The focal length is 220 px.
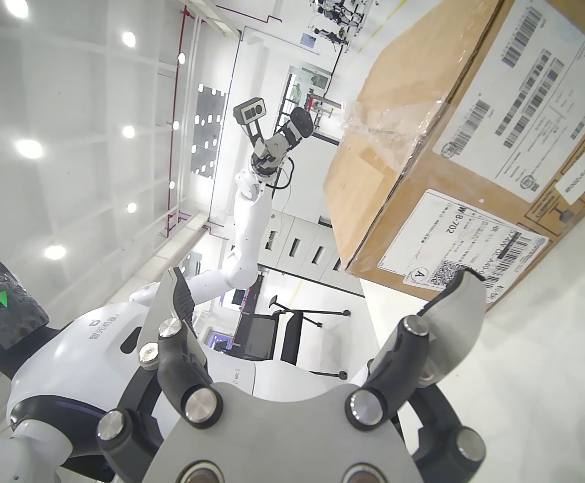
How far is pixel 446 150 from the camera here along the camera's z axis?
0.146 meters

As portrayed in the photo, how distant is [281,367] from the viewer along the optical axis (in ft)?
1.693

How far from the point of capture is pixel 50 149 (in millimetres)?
2791

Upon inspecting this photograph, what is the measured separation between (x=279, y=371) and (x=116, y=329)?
0.342 meters

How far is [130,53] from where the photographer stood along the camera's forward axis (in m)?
3.205

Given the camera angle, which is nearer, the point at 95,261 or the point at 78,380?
the point at 78,380

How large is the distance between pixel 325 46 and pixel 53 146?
483.1 cm

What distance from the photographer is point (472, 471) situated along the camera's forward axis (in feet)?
0.187

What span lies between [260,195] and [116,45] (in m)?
4.587

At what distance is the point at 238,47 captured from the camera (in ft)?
13.596

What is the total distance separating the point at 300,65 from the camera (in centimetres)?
415.9

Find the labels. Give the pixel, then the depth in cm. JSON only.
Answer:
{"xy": [456, 237], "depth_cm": 17.7}

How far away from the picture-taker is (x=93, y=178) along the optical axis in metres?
3.516

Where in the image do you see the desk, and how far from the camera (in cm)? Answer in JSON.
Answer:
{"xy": [502, 374], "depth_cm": 19.2}

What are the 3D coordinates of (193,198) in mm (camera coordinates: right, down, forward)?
(-2450, -1277, 5614)

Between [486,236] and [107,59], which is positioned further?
[107,59]

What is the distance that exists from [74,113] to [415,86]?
14.969ft

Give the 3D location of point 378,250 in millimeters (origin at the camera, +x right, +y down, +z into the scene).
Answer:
(76, 2, 190)

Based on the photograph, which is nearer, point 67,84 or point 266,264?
point 266,264
